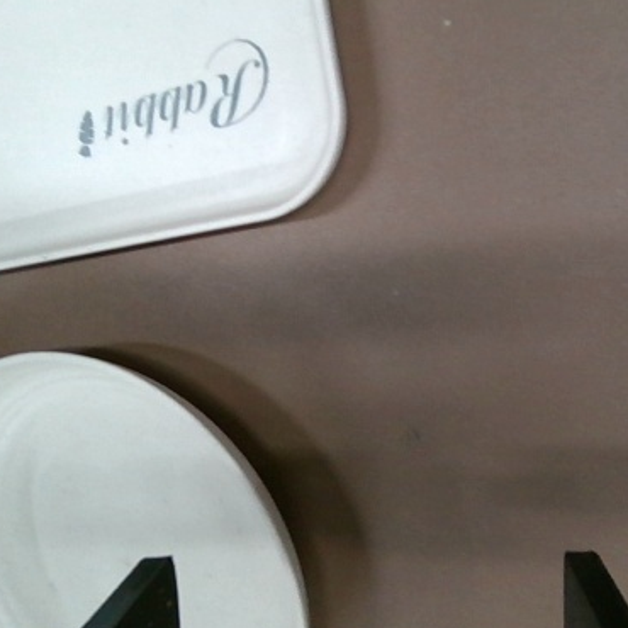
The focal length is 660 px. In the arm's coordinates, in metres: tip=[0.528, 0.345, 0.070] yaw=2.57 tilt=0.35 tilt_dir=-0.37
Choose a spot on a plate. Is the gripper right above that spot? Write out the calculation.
Plate: at (65, 469)
Spot straight below the gripper: (452, 458)
Offset right in the image ≈ -0.177 m
Offset up in the image ≈ -0.025 m
Image right, in the arm's axes = (cos(yaw), sin(yaw)) = (cos(2.57), sin(2.57)) = (-0.841, 0.541)
Image up, in the arm's axes = (-sin(yaw), cos(yaw)) = (-0.541, -0.841)
Move = offset right × image right + offset up × image up = -0.177 × (-0.841, 0.541) + (-0.025) × (-0.541, -0.841) = (0.162, -0.075) m
New position = tip + move = (0.528, 0.345) + (0.162, -0.075) = (0.690, 0.270) m
Length of the move = √(0.162² + (-0.075)²) = 0.179 m
Lined up (within 0.02 m)? 0.179 ≥ 0.02, so no
